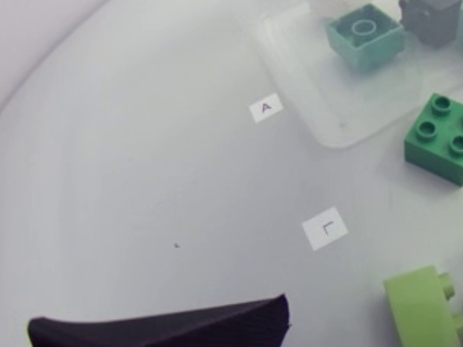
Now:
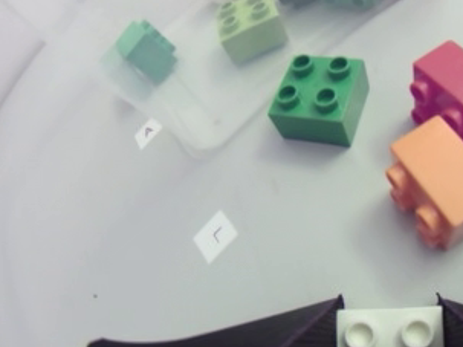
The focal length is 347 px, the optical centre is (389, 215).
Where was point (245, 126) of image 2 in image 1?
[370, 137]
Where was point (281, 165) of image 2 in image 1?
[399, 184]
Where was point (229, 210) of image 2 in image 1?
[343, 209]
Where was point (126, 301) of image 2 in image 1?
[212, 261]
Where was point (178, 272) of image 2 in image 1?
[279, 250]
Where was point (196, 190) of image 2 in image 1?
[312, 181]
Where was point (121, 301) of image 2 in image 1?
[207, 260]
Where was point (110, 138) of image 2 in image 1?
[220, 99]
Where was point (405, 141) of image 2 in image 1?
out of view
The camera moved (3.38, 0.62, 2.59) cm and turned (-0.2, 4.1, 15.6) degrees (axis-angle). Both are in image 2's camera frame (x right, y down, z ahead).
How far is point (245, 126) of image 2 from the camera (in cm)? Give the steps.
In image 1: (370, 137)
Lens distortion: too large to triangulate
Depth by eye ≈ 14.6 cm
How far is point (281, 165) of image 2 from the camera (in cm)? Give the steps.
In image 1: (399, 184)
Lens distortion: small
With the camera's turn undone = (399, 184) rotated by (0.2, -4.1, -15.6) degrees = (366, 185)
Disparity in x = 366 - 281 = 85 px
Pixels from centre = 366 - 389 = -23 px
Depth = (focal length · move right - pixels from centre · move ahead) / disparity = (347 · 3.38 - (-23) · 2.59) / 85 = (1172.86 - (-59.57)) / 85 = 1232.43 / 85 = 14.5 cm
